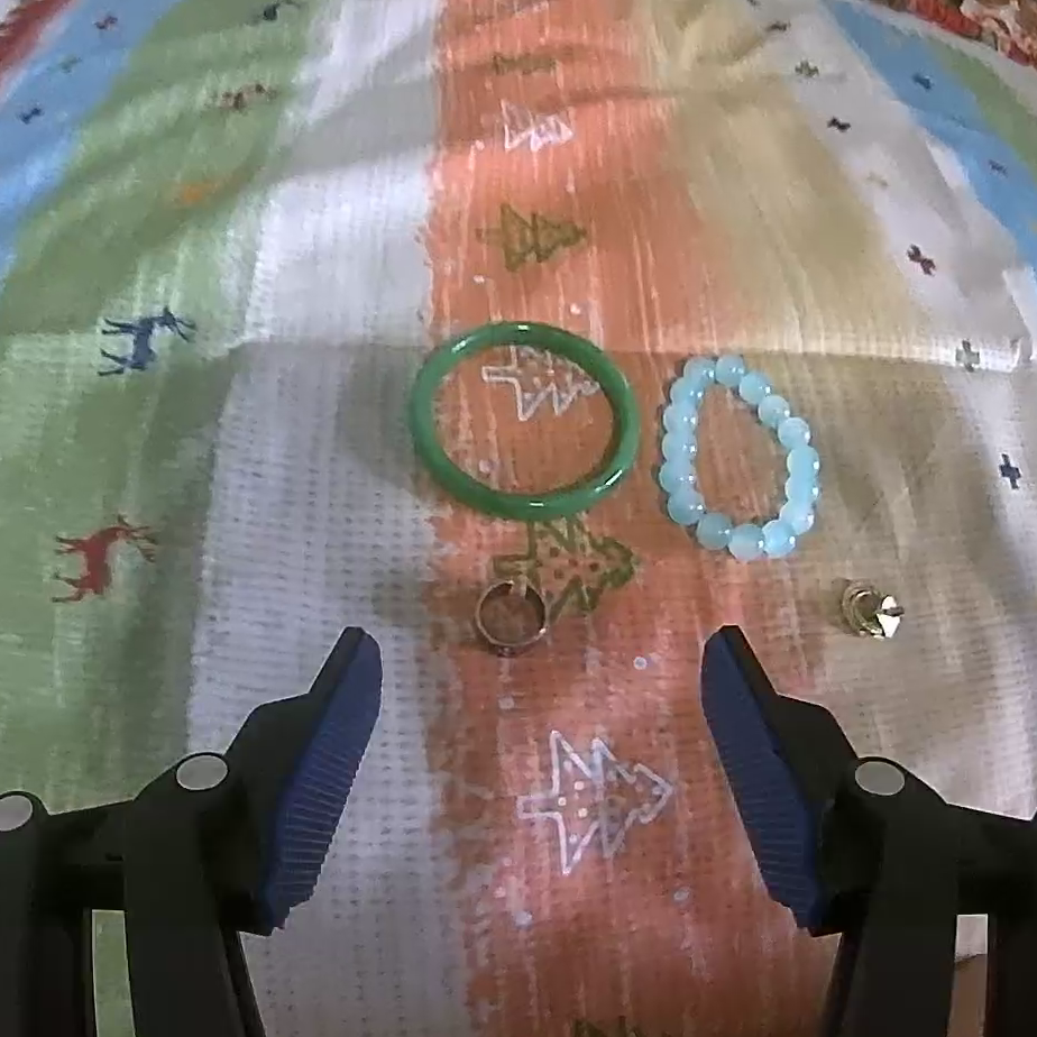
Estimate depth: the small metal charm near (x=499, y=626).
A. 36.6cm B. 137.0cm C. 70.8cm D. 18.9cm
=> D
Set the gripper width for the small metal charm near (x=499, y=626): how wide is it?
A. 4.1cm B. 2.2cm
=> B
